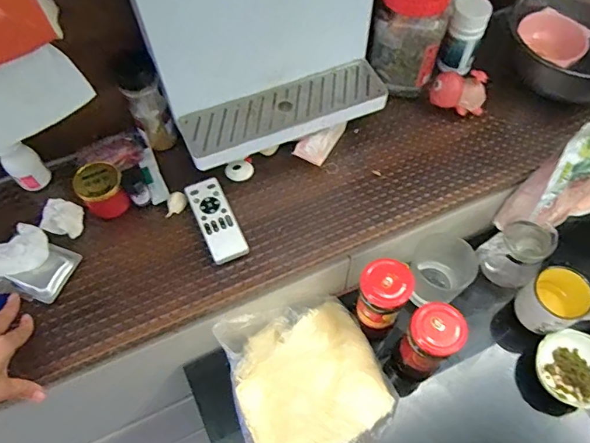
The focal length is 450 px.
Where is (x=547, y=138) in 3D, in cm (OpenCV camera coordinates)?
(36.8, -11.7, 66.6)

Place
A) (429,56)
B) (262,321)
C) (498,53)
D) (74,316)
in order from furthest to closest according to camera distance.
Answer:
(498,53)
(429,56)
(262,321)
(74,316)

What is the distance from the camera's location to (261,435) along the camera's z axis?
22.20 inches

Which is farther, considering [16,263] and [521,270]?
[521,270]

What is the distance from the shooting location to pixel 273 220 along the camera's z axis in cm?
60.0

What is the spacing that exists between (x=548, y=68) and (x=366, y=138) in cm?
30.5

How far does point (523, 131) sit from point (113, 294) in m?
0.61

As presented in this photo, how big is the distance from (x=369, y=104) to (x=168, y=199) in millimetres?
294

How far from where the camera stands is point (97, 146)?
2.113 ft

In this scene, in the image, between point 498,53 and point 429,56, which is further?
point 498,53

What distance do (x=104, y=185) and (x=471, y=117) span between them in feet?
1.70

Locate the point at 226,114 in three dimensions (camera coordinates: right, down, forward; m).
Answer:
(-0.088, -0.134, 0.616)

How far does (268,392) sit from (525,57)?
2.117ft

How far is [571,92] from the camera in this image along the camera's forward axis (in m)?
0.67

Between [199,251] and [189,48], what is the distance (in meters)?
0.24

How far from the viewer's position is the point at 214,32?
0.57 metres

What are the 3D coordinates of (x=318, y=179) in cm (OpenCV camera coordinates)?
(3.3, -5.3, 63.3)

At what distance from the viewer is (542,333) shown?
61.4 cm

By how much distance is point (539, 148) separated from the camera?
65.4 cm

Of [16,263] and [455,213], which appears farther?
[455,213]

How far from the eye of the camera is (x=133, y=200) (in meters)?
0.59

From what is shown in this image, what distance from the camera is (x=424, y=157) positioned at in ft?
2.15

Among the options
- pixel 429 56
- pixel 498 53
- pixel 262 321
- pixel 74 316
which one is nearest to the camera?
pixel 74 316
